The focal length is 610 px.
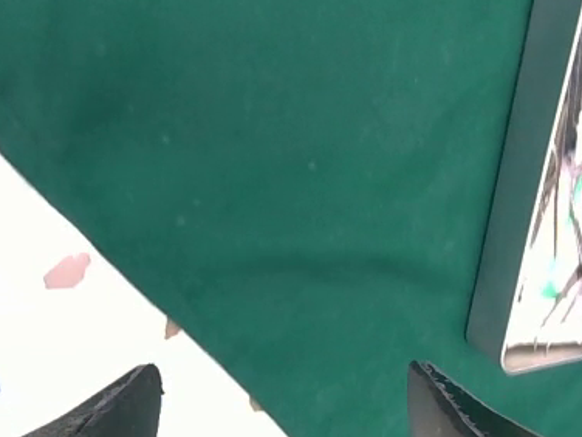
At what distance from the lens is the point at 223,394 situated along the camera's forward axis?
27.1cm

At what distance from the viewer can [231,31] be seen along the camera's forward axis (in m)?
0.225

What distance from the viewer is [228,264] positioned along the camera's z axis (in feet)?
0.819

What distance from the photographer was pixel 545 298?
32.8 centimetres

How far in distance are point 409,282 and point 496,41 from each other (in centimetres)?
11.8

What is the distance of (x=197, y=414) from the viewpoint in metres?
0.267

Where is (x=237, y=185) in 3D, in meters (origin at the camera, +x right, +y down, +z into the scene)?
(-0.021, -0.013, 0.242)

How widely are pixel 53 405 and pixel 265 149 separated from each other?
13.2cm

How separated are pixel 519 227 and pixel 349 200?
0.292 ft

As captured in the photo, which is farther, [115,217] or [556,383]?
[556,383]

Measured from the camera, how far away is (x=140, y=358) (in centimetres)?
24.8

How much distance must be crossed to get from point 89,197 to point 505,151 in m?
0.194

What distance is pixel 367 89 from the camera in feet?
0.835

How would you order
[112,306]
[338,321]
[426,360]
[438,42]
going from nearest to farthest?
[112,306]
[438,42]
[338,321]
[426,360]

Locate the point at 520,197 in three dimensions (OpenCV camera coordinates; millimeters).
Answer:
(111, -10, 287)

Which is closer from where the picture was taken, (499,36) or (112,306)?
(112,306)

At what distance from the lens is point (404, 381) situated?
314 mm

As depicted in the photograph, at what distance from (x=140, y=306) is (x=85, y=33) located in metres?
0.102

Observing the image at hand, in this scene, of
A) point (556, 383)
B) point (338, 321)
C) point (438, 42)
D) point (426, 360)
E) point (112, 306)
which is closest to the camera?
point (112, 306)

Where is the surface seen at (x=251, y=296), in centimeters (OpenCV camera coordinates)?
(-1.7, 3.4, 25.9)

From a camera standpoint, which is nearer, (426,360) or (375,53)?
(375,53)

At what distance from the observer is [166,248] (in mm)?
236

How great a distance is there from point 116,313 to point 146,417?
4.41 inches
